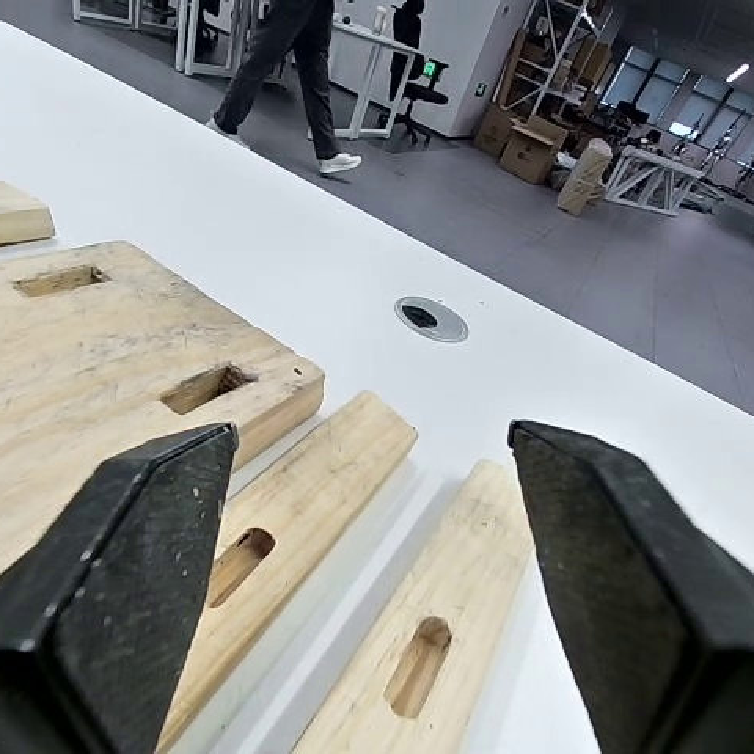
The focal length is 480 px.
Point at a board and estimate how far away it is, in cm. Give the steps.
Pixel: (407, 690)
Edges: (388, 602), (487, 665)
Apparent size = sqrt((487 - 388)^2 + (665 - 602)^2) = 117 px
True size: about 3.6 cm
Distance = focal length * true size / apparent size = 480 * 3.6 / 117 = 14.8 cm
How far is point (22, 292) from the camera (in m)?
0.20
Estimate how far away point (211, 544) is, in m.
0.09
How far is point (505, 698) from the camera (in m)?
0.16
